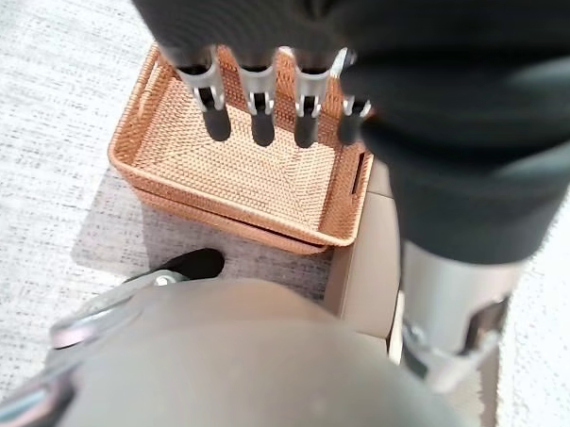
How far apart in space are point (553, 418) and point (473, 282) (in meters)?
0.35

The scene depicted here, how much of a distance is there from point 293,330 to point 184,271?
1.578 feet

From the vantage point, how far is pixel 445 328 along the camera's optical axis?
6.8 centimetres

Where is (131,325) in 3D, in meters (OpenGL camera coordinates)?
(-0.094, -0.069, -0.182)

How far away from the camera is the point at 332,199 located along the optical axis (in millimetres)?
583

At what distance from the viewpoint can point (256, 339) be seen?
0.14 meters

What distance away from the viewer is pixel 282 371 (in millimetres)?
114

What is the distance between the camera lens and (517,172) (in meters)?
0.04

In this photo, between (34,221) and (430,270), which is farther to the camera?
(34,221)

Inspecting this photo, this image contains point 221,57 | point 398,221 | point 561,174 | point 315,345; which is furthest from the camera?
point 221,57

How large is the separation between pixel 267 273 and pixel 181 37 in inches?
23.64

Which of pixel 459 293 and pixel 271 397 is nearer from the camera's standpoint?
pixel 459 293

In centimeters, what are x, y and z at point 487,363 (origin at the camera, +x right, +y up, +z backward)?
(22.1, -16.4, -30.6)

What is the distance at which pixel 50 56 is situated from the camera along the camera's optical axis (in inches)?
25.53

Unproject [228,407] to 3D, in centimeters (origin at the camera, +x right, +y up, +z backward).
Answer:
(-1.9, -6.5, -9.6)

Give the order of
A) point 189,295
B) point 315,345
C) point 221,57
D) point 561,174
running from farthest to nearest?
point 221,57 > point 189,295 > point 315,345 > point 561,174

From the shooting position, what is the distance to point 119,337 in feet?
0.55

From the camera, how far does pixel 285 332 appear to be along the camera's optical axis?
0.475 feet

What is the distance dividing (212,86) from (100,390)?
0.443ft

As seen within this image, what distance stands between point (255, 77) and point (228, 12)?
75 mm

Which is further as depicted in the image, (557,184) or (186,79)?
(186,79)

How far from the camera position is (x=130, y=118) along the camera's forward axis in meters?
0.44

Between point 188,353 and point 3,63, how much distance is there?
31.75 inches
